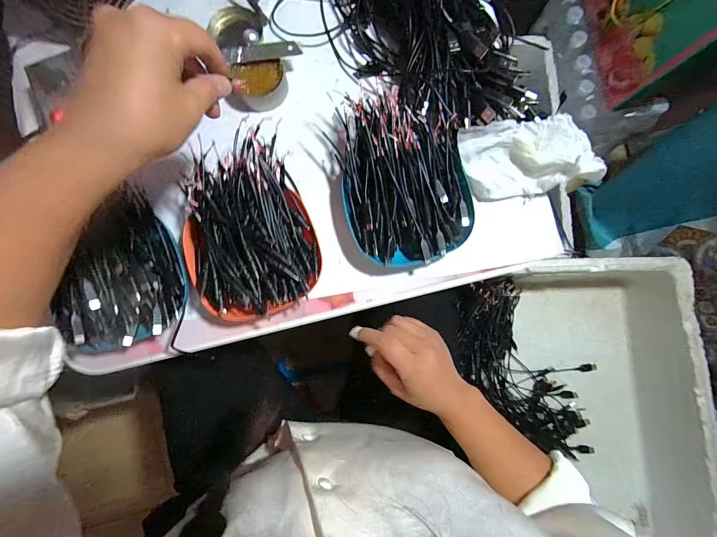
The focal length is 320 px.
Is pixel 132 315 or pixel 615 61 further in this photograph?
pixel 615 61

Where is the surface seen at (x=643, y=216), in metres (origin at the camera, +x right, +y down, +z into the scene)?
(0.600, -0.110, 0.666)

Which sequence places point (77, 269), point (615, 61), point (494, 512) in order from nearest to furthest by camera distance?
point (494, 512), point (77, 269), point (615, 61)

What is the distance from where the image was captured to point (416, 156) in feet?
1.108

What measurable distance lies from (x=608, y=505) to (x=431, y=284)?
0.753m

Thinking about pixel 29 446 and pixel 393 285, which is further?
pixel 393 285

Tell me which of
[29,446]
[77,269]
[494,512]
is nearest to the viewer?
[29,446]

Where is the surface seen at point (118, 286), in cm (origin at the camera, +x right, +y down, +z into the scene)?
(-24.3, 1.8, 32.0)

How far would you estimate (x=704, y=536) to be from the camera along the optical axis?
544 millimetres

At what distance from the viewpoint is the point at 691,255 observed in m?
0.579

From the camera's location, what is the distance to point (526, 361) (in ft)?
2.311

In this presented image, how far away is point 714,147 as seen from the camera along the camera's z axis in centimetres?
50.3

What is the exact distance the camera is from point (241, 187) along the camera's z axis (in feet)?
1.081

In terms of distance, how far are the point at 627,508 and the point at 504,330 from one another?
0.461 metres

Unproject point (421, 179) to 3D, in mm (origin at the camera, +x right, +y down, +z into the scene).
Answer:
(67, -95, 338)

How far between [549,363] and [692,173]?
434mm

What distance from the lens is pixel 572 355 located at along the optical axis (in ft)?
2.274

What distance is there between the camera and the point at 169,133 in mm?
205

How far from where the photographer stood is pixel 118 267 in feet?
1.057

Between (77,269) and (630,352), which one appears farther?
(630,352)

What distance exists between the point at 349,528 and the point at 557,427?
0.624m

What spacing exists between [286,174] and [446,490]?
1.151 ft

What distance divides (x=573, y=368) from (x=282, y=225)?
69.6 cm
